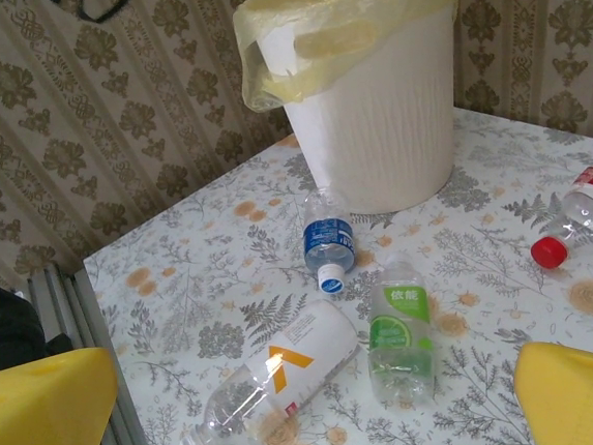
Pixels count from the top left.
Is the spot at pixel (573, 116) farther from the camera than the green-label bottle at pixel (401, 342)? Write 1 for yes and 0 for no.
1
Of the two, the spot at pixel (411, 164) and the orange-label bottle at pixel (287, 362), which one is farther back?
The spot at pixel (411, 164)
does the spot at pixel (424, 157) exceed 0.8 m in distance from the camera
Write 1 for yes and 0 for no.
0
Tell me if the spot at pixel (120, 379) is nearer to the camera than 1 m. Write 1 for yes and 0 for no.
1
The spot at pixel (437, 330) is how far from the camera (metres)?
About 0.421 m
The spot at pixel (241, 303) — depth (metres)?
About 0.535 m
What distance is there between the orange-label bottle at pixel (287, 362) and the spot at pixel (241, 303) (metres)?
About 0.176 m
